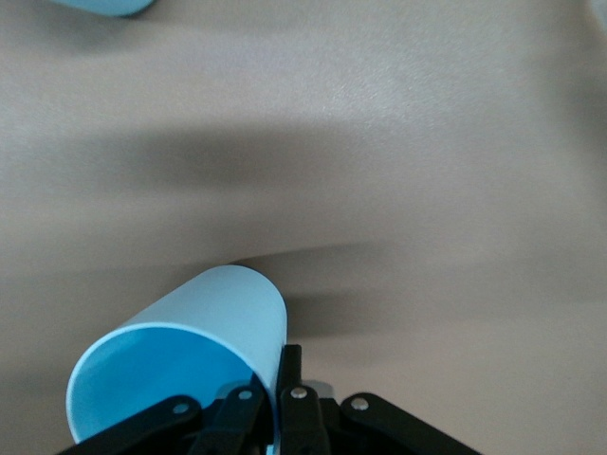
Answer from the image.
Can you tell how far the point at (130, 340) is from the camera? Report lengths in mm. Depth: 156 mm.
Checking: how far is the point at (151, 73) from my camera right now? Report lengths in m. I'd estimate 0.170 m.
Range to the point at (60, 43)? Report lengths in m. Roughly 0.167 m.
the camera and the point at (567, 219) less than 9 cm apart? no
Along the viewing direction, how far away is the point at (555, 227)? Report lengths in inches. About 7.6 in.
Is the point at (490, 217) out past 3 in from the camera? yes
